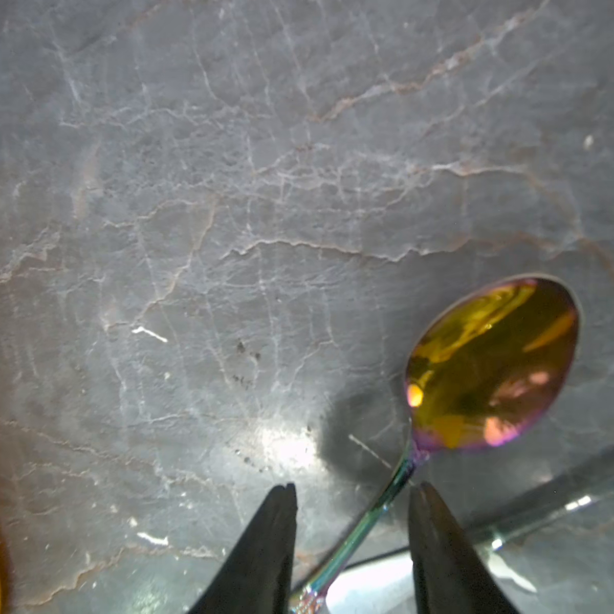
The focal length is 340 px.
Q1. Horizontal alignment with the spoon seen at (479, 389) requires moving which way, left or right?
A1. To center on the spoon seen at (479, 389), the arm must translate right.

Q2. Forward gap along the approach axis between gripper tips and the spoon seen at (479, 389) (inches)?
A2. For the fingertips to be even with the spoon seen at (479, 389), the arm must advance 0.3 inches.

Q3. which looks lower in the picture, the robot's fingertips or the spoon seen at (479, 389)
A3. In the picture, the robot's fingertips appear lower than the spoon seen at (479, 389).

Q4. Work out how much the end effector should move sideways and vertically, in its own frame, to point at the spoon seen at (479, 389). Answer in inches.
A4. The alignment correction needed for the spoon seen at (479, 389) in gripper coordinates is 1.3 inches to the right and 1.2 inches up.

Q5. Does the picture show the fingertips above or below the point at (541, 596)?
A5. In the picture, the fingertips are above the point at (541, 596).

